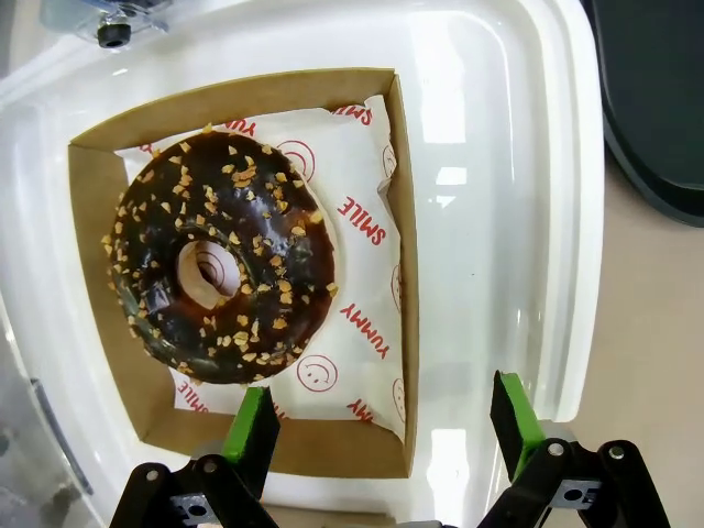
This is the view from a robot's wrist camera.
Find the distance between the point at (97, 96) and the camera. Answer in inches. 5.8
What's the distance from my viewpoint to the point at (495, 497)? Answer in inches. 6.8
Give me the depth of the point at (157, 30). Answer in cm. 11.7
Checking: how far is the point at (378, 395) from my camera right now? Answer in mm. 164
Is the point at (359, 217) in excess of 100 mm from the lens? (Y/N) Y
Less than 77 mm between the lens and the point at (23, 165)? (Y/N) N
